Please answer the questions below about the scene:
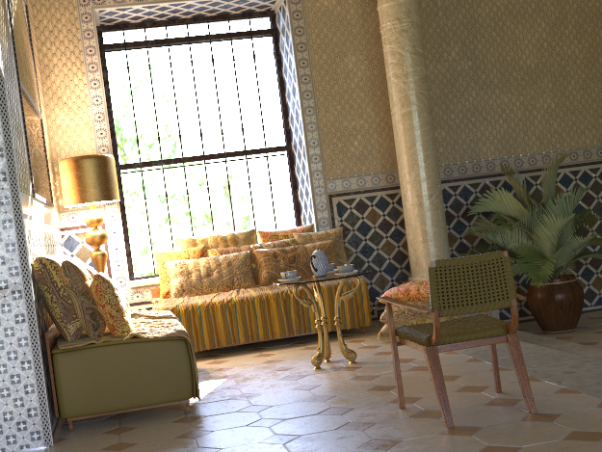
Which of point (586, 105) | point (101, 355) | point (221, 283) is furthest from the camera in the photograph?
point (586, 105)

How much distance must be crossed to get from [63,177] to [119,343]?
4136mm

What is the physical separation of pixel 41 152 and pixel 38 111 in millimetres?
664

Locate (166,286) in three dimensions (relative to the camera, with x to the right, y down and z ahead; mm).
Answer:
(-1854, 835, 11620)

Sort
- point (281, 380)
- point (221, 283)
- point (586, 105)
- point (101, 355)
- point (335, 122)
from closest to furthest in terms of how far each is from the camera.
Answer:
point (101, 355) < point (281, 380) < point (221, 283) < point (335, 122) < point (586, 105)

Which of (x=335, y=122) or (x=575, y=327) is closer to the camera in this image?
(x=575, y=327)

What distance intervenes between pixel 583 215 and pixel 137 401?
738 centimetres

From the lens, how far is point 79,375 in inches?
292

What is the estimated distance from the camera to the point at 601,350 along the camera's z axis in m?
9.39

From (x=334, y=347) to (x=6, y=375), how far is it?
4663 mm

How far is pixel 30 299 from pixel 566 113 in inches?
371

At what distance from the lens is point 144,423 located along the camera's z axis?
7.49 meters

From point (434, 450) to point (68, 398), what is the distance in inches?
134

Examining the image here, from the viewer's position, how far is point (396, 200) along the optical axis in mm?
12909

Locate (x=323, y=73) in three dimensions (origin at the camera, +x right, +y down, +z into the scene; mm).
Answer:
(322, -2252, 12720)

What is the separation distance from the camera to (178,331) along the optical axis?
7.90 metres

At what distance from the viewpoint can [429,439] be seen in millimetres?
5916

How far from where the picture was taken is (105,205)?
12.0 metres

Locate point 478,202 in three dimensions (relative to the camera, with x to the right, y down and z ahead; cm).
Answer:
(245, -32, 1199)

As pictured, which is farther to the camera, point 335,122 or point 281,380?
point 335,122

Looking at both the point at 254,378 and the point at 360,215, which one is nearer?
the point at 254,378

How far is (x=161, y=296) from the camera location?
11630mm

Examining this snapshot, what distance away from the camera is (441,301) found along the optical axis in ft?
20.4
